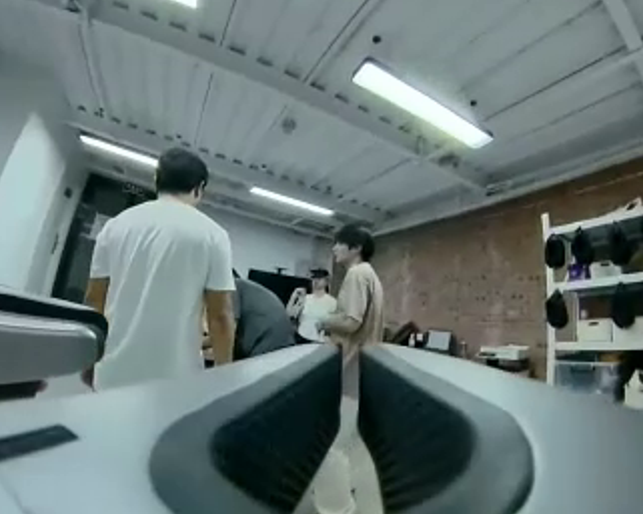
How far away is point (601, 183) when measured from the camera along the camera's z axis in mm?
2066

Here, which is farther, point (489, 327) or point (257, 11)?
point (489, 327)

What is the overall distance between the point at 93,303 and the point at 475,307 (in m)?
3.375

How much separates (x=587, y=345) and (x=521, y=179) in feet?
6.435

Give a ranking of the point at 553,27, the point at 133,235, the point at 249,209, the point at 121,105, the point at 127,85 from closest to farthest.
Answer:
the point at 133,235 < the point at 553,27 < the point at 127,85 < the point at 121,105 < the point at 249,209

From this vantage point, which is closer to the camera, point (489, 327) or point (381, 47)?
point (381, 47)

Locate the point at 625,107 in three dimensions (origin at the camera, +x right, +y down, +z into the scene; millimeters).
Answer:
(2576, -1142, 1626)

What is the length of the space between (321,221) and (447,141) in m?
2.517

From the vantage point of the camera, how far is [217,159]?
389.8 centimetres

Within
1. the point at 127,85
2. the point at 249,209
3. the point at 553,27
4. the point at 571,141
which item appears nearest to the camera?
the point at 553,27

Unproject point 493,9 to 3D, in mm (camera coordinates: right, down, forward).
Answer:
(1026, -1445, 1251)

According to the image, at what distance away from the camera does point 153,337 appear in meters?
0.937

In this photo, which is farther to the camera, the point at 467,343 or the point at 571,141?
the point at 467,343

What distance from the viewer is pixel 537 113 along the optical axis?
2043 millimetres

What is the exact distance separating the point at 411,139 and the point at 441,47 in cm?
110.2

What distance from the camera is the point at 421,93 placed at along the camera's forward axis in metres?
1.656

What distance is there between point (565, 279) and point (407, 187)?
7.896 feet

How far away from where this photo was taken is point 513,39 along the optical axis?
1.421 meters

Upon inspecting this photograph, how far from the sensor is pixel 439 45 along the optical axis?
1.630 meters

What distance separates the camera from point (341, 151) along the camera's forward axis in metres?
3.299

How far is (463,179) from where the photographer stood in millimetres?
3016

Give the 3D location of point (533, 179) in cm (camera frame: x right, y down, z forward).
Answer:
(226.7, -75.8, 271.7)

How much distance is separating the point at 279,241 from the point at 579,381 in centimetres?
439.9
